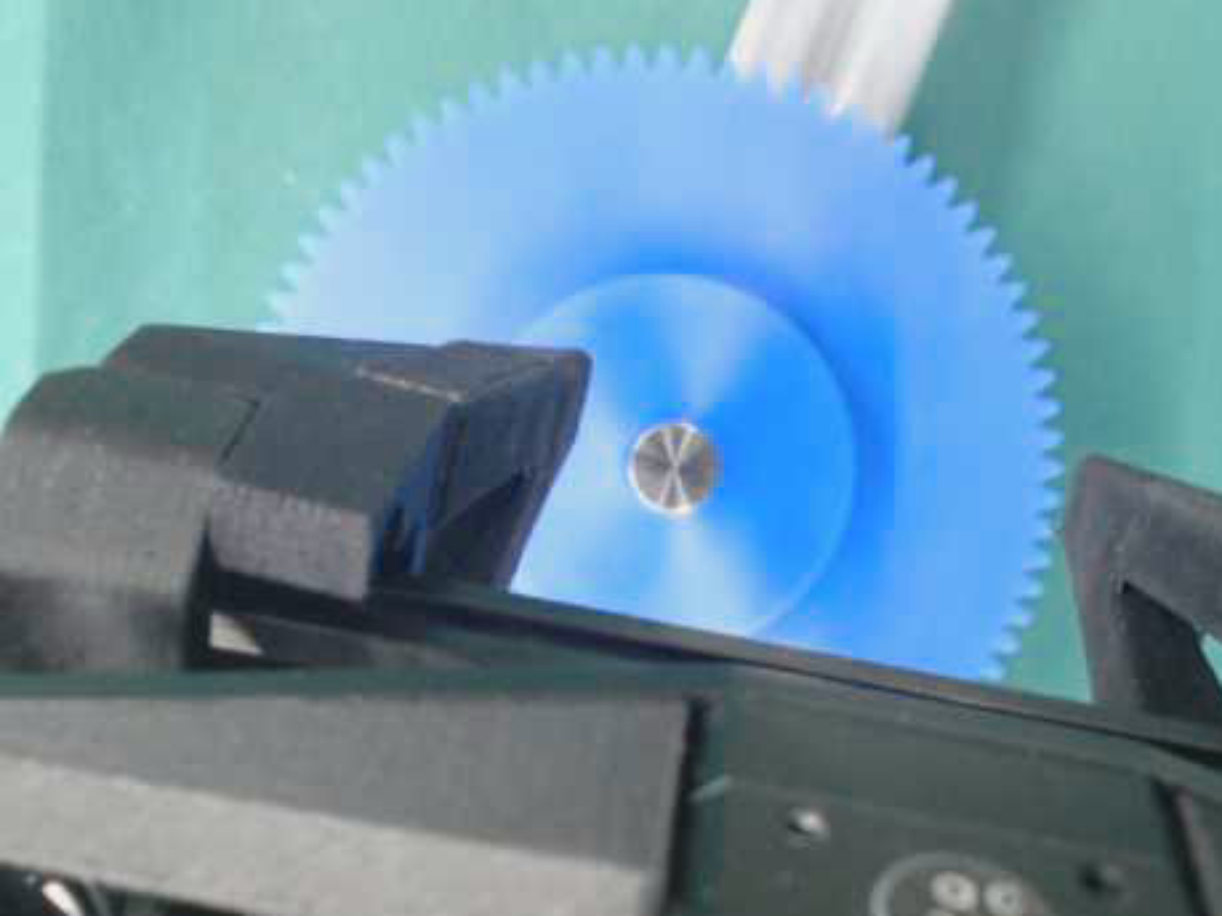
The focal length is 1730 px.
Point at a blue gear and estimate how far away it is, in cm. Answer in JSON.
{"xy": [773, 283], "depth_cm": 26.0}
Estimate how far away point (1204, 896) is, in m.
0.095
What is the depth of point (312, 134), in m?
0.297
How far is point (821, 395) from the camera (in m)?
0.258
